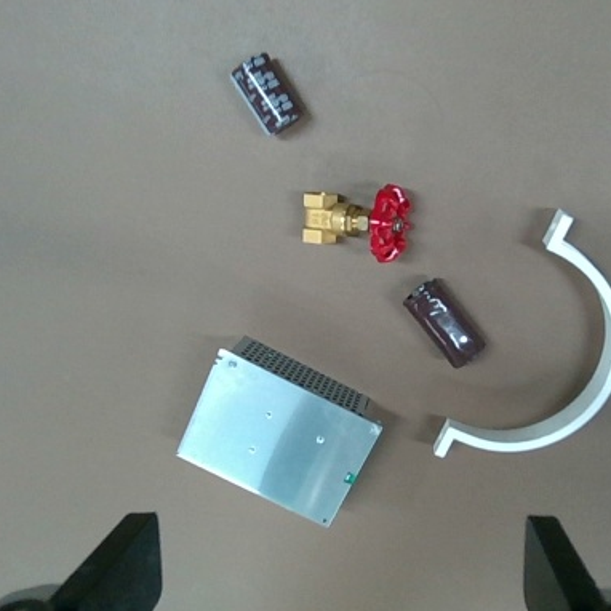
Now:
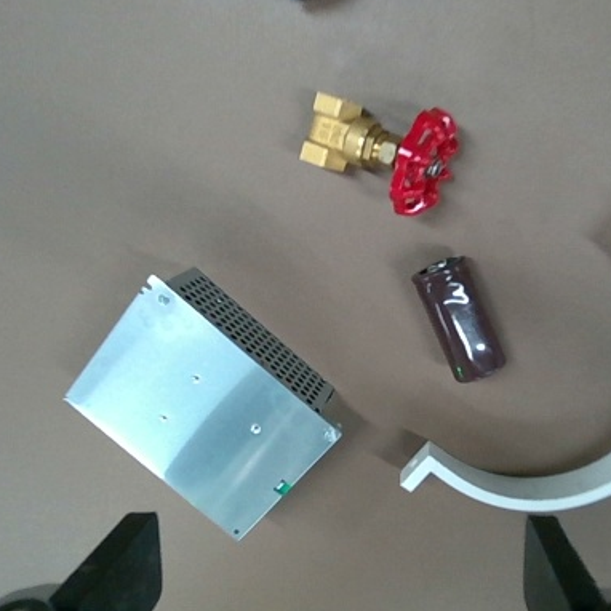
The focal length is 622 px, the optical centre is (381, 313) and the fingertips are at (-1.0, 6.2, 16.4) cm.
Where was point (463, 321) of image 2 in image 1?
[447, 324]
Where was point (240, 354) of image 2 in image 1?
[296, 388]
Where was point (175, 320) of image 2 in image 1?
[244, 377]
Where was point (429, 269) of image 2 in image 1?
[413, 294]
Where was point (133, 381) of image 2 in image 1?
[223, 428]
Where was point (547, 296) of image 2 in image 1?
[502, 291]
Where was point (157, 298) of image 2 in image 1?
[227, 364]
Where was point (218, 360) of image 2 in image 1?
[281, 397]
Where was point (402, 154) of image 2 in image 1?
[373, 223]
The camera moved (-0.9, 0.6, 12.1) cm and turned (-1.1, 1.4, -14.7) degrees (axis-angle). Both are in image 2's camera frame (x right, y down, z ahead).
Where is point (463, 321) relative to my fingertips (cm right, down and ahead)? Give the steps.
Same point in image 1: (447, 324)
Lens distortion: small
Without the rotation = (447, 324) rotated by (1.1, -1.4, 14.7) degrees = (428, 327)
Shift in x = 428 - 463 = -35 px
Pixels from centre = 428 - 381 = 47 px
Depth = (focal length × move right - pixels from centre × move ahead) / shift = (622 × (-0.9) - 47 × 12.1) / (-35) = (-559.8 - 568.7) / (-35) = -1128.5 / (-35) = 32.2 cm
Right of the camera = (x - centre x) × depth / focal length = (463 - 381) × 32.2 / 622 = 4.2 cm
Down from the camera = (y - centre y) × depth / focal length = (321 - 313) × 32.2 / 622 = 0.4 cm
Offset = (right, down, depth) - fingertips = (4.2, 0.4, 32.2) - (-1.0, 6.2, 16.4) = (5.2, -5.8, 15.8) cm
Between the fingers? no
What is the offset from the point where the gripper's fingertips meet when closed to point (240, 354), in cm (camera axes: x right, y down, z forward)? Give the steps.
Same point in image 1: (296, 388)
Lens distortion: small
Without the rotation = (296, 388) rotated by (1.1, -1.4, 14.7) degrees = (266, 350)
Shift in x = 266 - 240 = 26 px
Pixels from centre = 266 - 381 = -115 px
Depth = (focal length × move right - pixels from centre × move ahead) / shift = (622 × (-0.9) - (-115) × 12.1) / 26 = (-559.8 - (-1391.5)) / 26 = 831.7 / 26 = 32.0 cm
Right of the camera = (x - centre x) × depth / focal length = (240 - 381) × 32.0 / 622 = -7.3 cm
Down from the camera = (y - centre y) × depth / focal length = (354 - 313) × 32.0 / 622 = 2.1 cm
Offset = (right, down, depth) - fingertips = (-7.3, 2.1, 32.0) - (-1.0, 6.2, 16.4) = (-6.3, -4.1, 15.6) cm
Between the fingers? no
